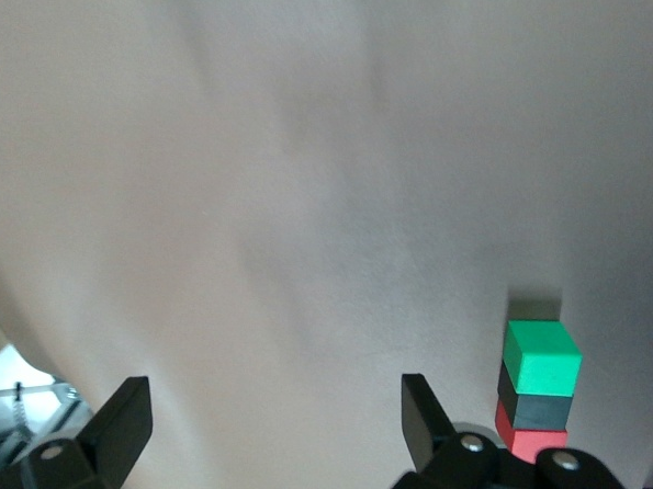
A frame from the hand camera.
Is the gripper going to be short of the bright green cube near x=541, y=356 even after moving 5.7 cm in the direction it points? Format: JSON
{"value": true}
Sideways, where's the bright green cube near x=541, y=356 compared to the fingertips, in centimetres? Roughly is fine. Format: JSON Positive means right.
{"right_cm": 15}
